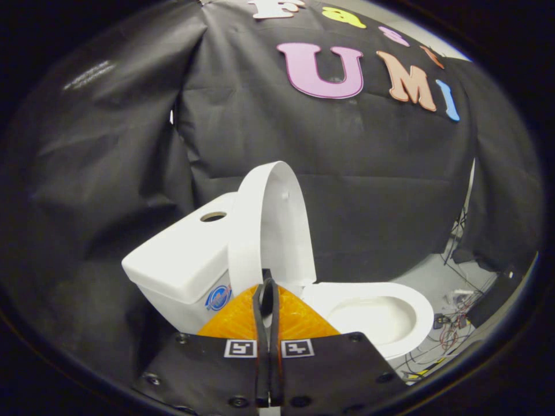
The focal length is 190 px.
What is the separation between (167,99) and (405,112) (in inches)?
31.30

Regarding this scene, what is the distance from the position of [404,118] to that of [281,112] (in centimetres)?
46.7

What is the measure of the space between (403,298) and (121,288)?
2.107 feet

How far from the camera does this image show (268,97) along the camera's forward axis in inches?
19.63

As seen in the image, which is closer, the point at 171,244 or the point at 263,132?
the point at 171,244

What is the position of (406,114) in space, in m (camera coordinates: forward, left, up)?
(0.507, -0.490, 0.416)

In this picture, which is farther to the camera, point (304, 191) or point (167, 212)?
point (304, 191)

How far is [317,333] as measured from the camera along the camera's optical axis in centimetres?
7.4

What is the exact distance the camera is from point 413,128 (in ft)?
1.738

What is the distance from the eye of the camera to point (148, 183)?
0.327 m

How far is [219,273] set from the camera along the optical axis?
195 millimetres

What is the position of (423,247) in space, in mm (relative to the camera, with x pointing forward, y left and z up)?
(761, -774, -224)

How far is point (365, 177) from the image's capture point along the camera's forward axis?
60.5 centimetres

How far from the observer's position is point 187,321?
196 millimetres

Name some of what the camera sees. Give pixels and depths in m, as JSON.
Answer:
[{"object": "tank", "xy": [178, 263], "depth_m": 0.176}]

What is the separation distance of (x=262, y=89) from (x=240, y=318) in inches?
25.30

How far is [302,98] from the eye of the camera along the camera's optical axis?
502 mm

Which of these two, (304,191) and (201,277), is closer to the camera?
(201,277)
